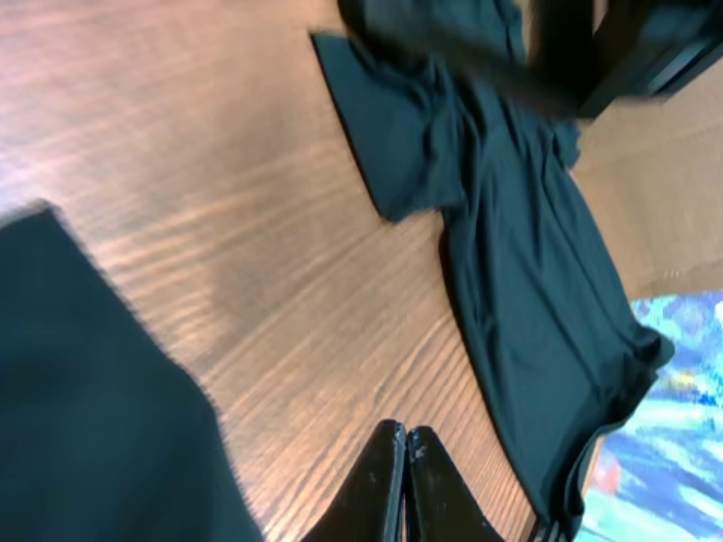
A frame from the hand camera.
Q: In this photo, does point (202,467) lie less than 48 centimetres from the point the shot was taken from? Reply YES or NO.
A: YES
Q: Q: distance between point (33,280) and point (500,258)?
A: roughly 34.9 centimetres
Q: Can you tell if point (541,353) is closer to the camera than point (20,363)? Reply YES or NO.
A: NO
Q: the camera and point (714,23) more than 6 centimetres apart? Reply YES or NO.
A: YES
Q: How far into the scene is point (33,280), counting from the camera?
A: roughly 22.2 centimetres
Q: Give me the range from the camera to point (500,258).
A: roughly 44.5 centimetres
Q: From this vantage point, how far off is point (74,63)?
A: roughly 25.5 centimetres
